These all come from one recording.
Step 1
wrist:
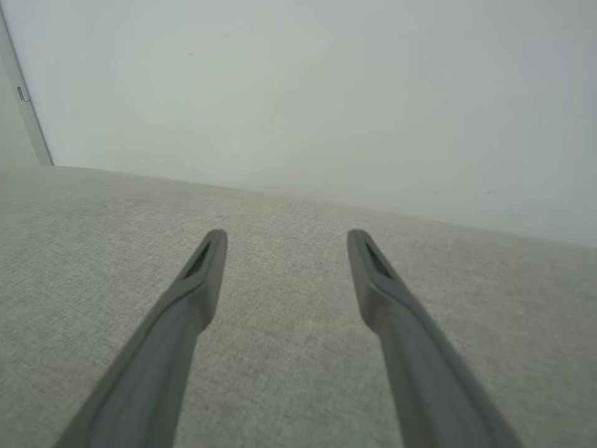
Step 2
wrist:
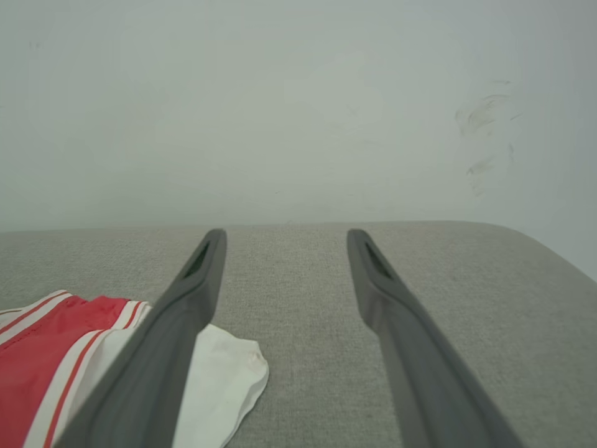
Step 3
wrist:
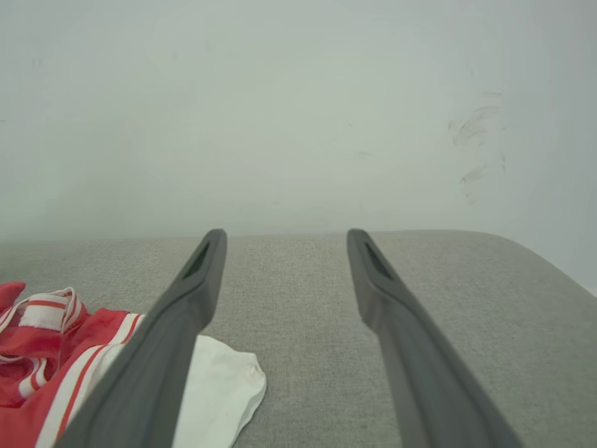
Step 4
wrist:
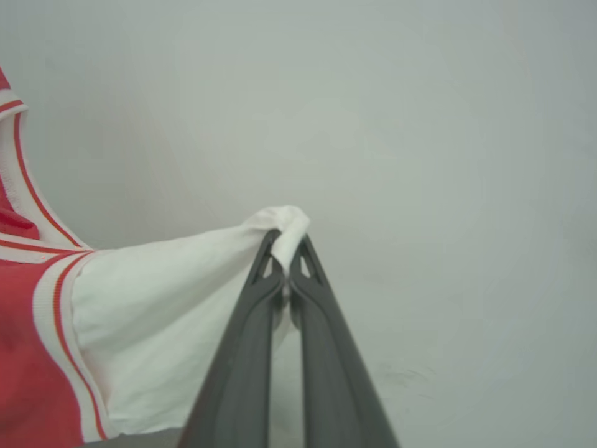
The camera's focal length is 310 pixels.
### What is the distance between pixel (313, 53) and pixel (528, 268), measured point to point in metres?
0.382 m

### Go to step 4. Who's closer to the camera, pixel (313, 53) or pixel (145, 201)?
pixel (313, 53)

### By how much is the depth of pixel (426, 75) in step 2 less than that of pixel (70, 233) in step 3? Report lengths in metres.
0.105 m

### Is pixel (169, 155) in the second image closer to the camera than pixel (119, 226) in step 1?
nope

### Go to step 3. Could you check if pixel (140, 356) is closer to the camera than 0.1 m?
yep

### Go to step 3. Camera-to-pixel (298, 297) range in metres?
0.291 m

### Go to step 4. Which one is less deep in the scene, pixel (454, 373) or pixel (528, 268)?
pixel (528, 268)

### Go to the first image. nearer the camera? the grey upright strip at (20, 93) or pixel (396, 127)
pixel (396, 127)

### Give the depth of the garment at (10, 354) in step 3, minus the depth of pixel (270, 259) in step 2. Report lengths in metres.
-0.141 m

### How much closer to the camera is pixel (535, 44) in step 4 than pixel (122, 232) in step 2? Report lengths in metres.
0.087 m

